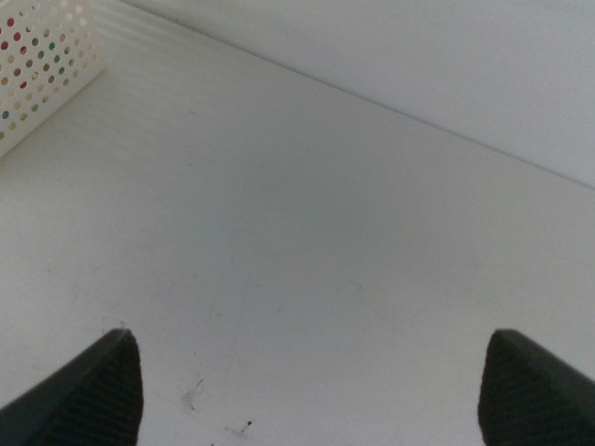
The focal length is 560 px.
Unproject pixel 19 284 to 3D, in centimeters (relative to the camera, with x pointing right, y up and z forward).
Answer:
(-24.1, -5.3, 48.2)

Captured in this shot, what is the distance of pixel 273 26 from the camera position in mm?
627

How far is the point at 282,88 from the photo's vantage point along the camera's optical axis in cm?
62.6

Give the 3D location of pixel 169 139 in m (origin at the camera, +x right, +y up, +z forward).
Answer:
(-0.134, 0.087, 0.581)

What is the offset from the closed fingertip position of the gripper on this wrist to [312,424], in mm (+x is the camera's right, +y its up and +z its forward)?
(8, -118, 298)

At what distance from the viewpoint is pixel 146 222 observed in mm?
520

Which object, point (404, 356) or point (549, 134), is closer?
point (404, 356)

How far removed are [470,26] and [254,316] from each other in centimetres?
31.7

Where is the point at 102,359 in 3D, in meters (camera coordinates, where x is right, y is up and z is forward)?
(-0.034, -0.024, 0.098)

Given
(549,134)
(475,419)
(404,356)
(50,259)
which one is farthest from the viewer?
(549,134)

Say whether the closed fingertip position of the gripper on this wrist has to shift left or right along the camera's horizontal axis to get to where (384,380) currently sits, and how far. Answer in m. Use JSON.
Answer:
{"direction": "right", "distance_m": 0.064}

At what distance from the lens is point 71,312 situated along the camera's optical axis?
0.466 meters

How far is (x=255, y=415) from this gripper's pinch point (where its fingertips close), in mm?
323

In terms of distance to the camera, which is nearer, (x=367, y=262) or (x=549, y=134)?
(x=367, y=262)

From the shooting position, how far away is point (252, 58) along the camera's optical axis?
0.656 meters

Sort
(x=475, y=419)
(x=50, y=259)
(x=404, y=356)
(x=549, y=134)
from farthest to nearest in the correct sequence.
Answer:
(x=549, y=134)
(x=50, y=259)
(x=404, y=356)
(x=475, y=419)

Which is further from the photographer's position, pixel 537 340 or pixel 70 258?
pixel 70 258

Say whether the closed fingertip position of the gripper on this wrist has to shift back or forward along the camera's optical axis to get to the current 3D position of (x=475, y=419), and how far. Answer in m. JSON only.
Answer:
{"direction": "forward", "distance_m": 0.302}

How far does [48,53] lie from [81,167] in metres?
0.121

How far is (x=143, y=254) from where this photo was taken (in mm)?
500

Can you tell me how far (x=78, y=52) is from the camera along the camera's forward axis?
59.9 cm

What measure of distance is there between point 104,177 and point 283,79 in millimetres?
226

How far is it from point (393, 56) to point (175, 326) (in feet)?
1.113

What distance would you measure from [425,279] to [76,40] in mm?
432

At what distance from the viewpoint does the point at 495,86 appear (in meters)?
0.534

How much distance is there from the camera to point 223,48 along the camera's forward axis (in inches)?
26.21

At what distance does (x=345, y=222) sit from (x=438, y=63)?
0.181 metres
